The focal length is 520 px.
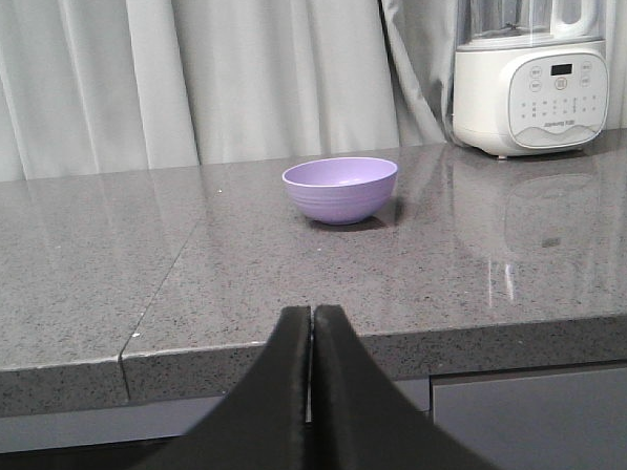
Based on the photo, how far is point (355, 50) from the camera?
36.95 inches

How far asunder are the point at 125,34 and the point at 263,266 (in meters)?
0.634

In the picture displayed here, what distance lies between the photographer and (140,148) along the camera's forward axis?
995 mm

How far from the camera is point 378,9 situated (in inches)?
35.95

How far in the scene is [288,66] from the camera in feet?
3.132

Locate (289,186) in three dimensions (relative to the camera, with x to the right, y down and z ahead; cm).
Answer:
(-2.7, -5.5, 58.7)

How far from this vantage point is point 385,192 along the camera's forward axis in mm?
580

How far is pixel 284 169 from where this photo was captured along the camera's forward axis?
907 millimetres

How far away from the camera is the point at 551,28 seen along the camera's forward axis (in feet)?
2.579

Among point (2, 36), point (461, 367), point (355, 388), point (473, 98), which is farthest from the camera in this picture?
point (2, 36)

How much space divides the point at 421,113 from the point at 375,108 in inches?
3.46

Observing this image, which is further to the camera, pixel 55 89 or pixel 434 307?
pixel 55 89

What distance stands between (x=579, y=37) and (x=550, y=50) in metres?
0.054

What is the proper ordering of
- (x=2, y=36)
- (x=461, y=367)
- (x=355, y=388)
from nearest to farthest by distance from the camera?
1. (x=355, y=388)
2. (x=461, y=367)
3. (x=2, y=36)

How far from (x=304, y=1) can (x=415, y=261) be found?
62.7cm

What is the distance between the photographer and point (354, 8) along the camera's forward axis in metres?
0.913

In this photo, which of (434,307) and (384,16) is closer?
(434,307)

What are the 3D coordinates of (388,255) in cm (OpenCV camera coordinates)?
(7.3, 2.0, 51.7)

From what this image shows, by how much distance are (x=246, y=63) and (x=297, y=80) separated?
0.098 metres

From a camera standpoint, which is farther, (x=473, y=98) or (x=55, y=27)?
(x=55, y=27)

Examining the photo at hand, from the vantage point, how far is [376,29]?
0.921m

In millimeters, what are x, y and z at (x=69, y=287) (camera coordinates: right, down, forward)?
(-233, 51, 511)

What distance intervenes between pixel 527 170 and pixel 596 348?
414 millimetres
